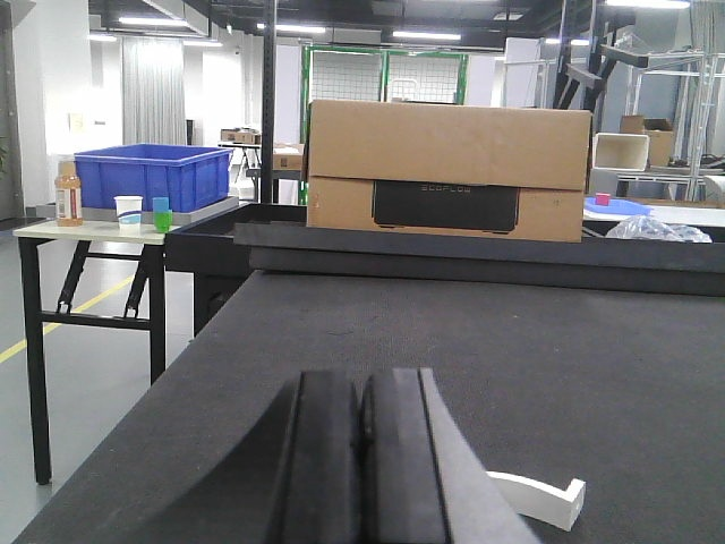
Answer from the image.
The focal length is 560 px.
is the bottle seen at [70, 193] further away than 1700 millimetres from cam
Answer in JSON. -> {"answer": false}
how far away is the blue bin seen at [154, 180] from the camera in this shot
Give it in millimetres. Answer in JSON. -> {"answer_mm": 1470}
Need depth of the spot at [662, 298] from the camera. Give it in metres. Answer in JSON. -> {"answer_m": 0.872}
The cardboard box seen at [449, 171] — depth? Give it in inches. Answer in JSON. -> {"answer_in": 36.7}
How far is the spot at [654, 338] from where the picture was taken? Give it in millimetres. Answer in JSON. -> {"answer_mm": 695}
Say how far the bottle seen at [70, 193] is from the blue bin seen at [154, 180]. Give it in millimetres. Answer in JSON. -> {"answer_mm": 198}
